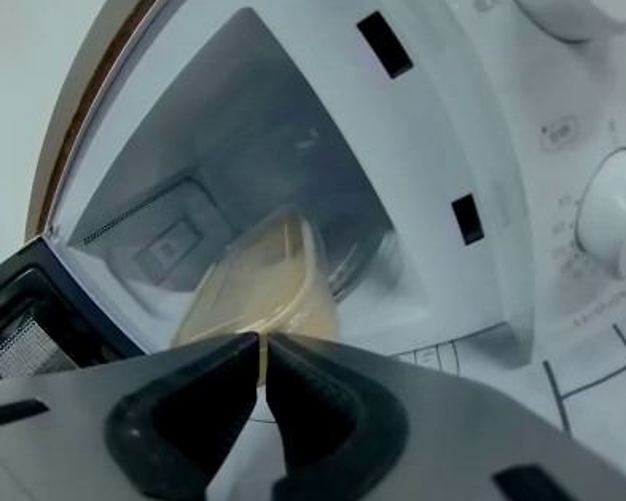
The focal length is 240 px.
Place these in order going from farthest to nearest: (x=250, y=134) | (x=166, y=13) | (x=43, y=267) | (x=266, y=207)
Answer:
(x=266, y=207), (x=250, y=134), (x=43, y=267), (x=166, y=13)

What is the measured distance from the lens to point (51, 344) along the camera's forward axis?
15.8 cm

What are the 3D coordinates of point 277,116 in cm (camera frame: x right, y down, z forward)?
(-4.6, -19.9, 32.2)

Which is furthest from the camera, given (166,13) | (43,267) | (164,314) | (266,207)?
(266,207)

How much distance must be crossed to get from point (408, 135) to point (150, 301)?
32.3cm

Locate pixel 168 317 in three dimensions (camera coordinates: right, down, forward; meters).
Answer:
(-0.181, 0.091, 0.270)

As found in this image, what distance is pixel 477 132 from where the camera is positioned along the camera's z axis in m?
0.078

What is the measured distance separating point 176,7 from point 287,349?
0.151 m

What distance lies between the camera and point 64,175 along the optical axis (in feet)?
0.383

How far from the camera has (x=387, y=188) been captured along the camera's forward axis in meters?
0.099

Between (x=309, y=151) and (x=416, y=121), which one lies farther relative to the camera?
(x=309, y=151)

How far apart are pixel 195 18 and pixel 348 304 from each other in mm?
193

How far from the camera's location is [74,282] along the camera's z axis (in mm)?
181

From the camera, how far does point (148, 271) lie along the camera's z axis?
0.938ft

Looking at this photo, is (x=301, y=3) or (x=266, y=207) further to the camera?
(x=266, y=207)

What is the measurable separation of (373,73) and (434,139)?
0.033m

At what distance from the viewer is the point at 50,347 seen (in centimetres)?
15.7

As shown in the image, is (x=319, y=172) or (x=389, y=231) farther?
(x=319, y=172)

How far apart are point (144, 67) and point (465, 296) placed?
0.202 metres

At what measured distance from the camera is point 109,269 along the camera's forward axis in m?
0.214

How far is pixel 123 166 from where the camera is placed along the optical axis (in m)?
0.120

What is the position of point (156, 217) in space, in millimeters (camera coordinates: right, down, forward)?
(-232, -46, 308)

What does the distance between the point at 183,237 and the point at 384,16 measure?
388 millimetres
